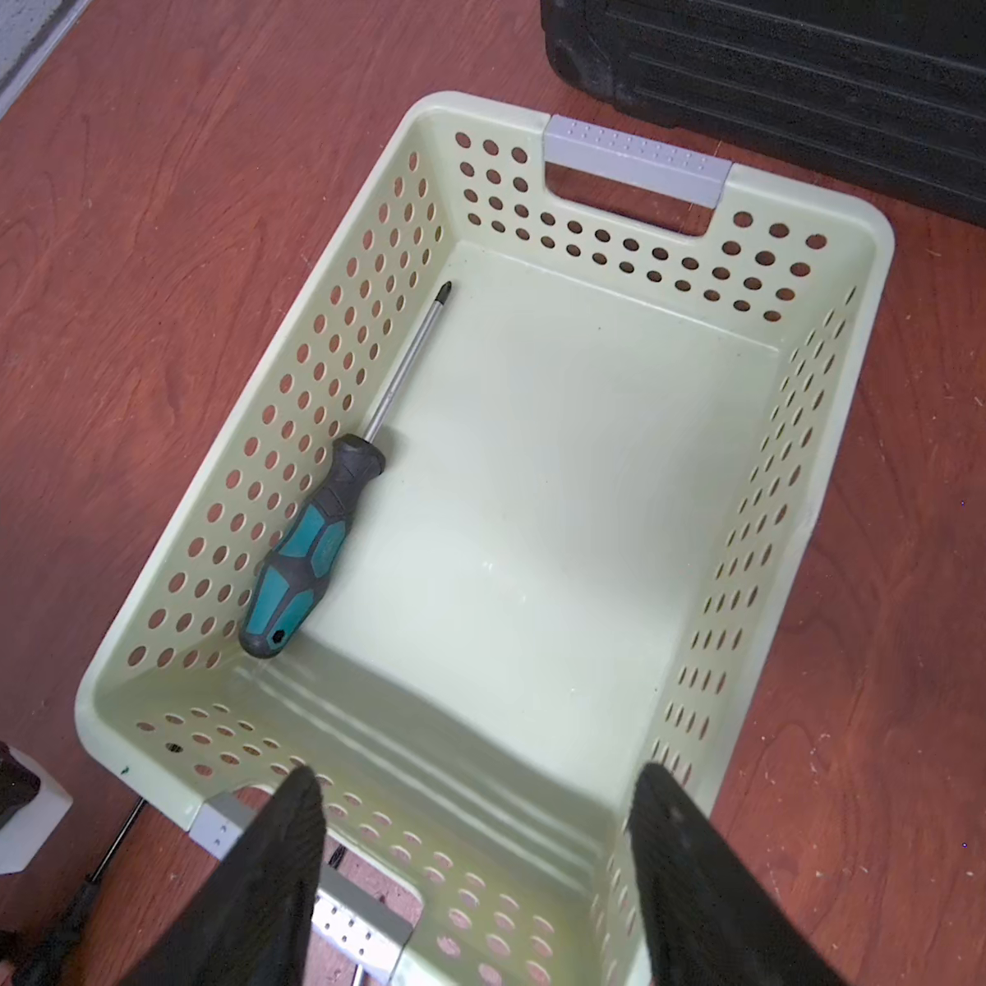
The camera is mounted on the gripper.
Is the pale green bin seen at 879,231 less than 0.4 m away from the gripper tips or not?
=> yes
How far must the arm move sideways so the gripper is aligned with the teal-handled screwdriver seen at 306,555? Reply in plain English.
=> 0.086 m to the left, approximately.
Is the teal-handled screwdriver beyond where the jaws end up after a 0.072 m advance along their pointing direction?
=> yes
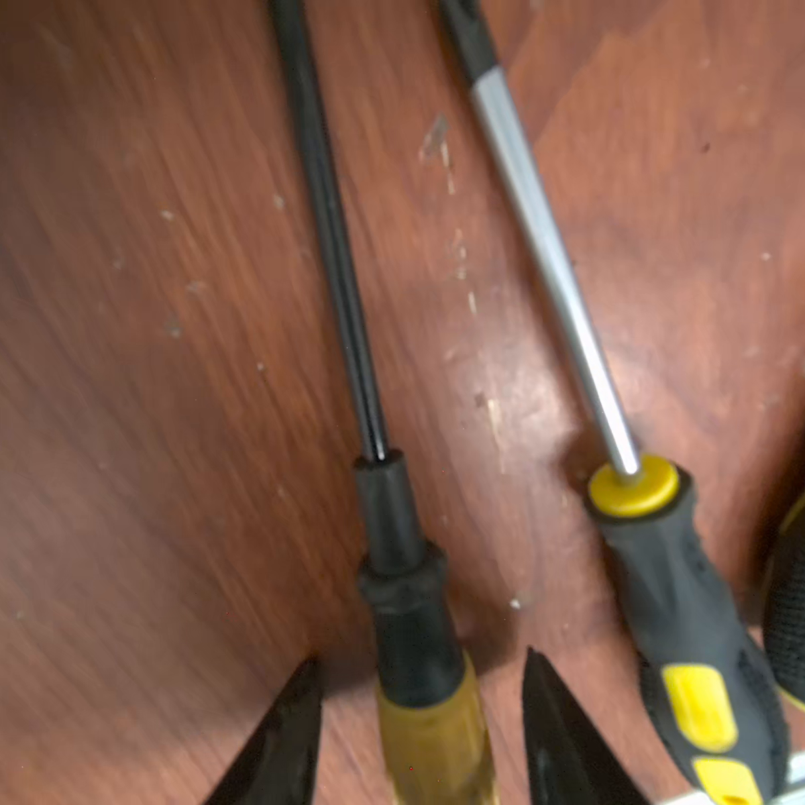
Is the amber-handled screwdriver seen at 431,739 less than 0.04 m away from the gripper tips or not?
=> yes
